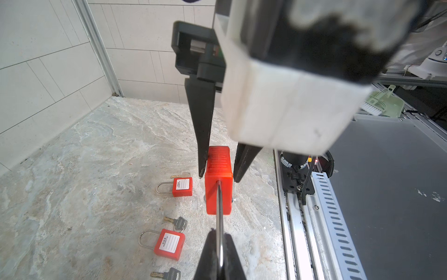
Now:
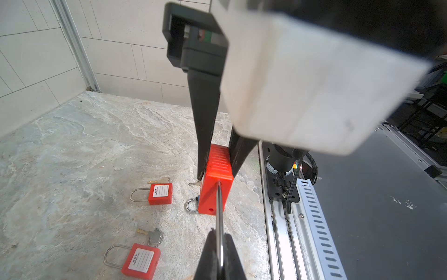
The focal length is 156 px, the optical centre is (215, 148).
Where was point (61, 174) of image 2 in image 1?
[98, 171]
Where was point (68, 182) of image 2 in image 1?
[104, 178]
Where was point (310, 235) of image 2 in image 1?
[325, 225]
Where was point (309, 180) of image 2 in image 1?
[324, 173]
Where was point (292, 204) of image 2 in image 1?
[307, 196]
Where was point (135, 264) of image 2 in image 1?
[164, 246]
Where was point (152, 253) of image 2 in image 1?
[178, 237]
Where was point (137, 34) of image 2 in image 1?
[155, 41]
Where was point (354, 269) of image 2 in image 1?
[370, 258]
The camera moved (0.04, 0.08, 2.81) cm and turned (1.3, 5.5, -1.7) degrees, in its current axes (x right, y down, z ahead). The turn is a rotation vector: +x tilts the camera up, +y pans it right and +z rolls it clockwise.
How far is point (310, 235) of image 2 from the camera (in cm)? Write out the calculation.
Match in image 1: (325, 225)
Lens distortion: small, but non-square pixels can throw off triangulation
Depth by eye: about 31.7 cm
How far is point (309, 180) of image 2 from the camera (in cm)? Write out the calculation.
Match in image 1: (324, 173)
Lens distortion: small
Without the rotation = (324, 173) rotated by (-1.3, -5.5, 1.7) degrees = (303, 178)
Parallax in x = 303 - 309 = -6 px, too small to triangulate
Depth by eye: about 41.7 cm
